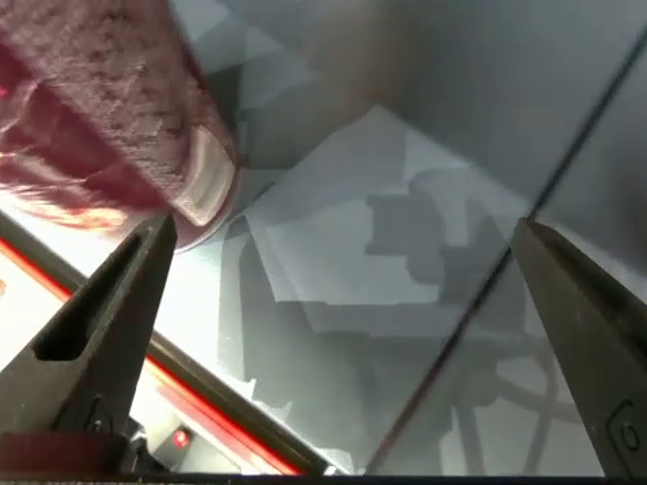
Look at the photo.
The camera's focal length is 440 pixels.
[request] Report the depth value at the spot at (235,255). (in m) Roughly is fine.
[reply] The camera is 0.17 m from the spot at (235,255).
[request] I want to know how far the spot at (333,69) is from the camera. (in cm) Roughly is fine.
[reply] Its depth is about 18 cm.
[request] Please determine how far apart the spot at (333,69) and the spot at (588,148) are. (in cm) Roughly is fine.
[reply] approx 10 cm
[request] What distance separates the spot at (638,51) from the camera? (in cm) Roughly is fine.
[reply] About 17 cm from the camera.
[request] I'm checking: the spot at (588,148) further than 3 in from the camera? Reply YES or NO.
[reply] YES
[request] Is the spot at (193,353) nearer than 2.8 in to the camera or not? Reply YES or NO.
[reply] NO
